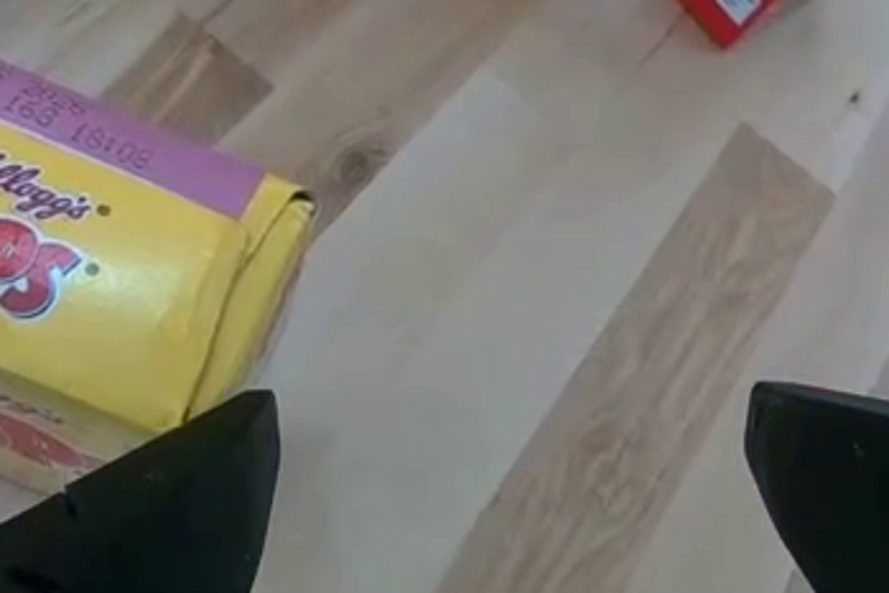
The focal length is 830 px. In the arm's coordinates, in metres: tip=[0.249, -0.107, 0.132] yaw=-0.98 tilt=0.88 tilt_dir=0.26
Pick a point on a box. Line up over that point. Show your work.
Box: pixel (11, 258)
Where the gripper would land: (296, 561)
Error right in the image ≈ -0.065 m
Error up in the image ≈ 0.016 m
Image right, in the arm's axes = (cos(yaw), sin(yaw)) = (cos(-0.98), sin(-0.98)) = (0.557, -0.830)
Image up, in the arm's axes = (-sin(yaw), cos(yaw)) = (0.830, 0.557)
Move = error right · image right + error up · image up = -0.065 · (0.557, -0.830) + 0.016 · (0.830, 0.557) = (-0.023, 0.063) m
New position = tip + move = (0.249, -0.107) + (-0.023, 0.063) = (0.226, -0.044) m
Distance to move = √((-0.023)² + 0.063²) = 0.067 m
Lined up already (within 0.02 m)? 0.067 ≥ 0.02, so no
